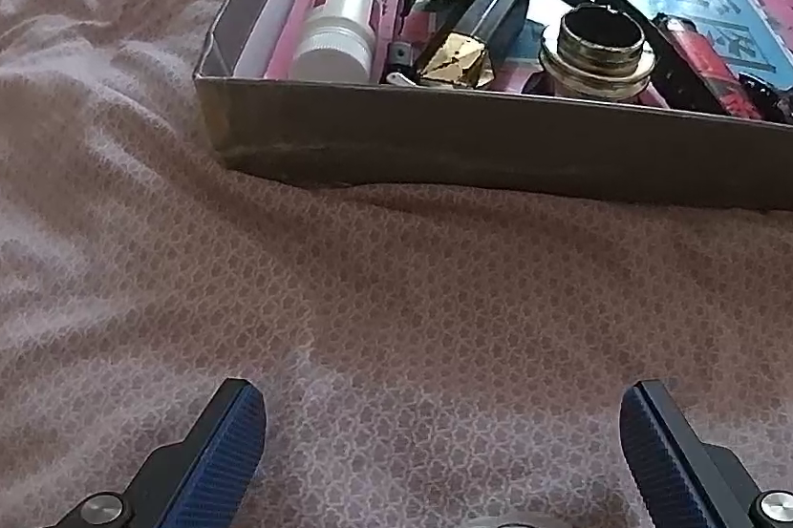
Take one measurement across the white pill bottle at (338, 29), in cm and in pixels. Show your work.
True size ≈ 2.4 cm
Edge pixels: (301, 25), (375, 33)
Apparent size = sqrt((375 - 301)^2 + (33 - 25)^2) = 74 px
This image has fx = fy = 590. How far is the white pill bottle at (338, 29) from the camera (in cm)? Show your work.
Depth = focal length * true size / apparent size = 590 * 2.4 / 74 = 19.1 cm
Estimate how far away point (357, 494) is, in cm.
12.1
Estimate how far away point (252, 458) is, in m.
0.108
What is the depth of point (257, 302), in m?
0.148
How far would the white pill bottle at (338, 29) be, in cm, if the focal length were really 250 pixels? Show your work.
Depth = focal length * true size / apparent size = 250 * 2.4 / 74 = 8.1 cm
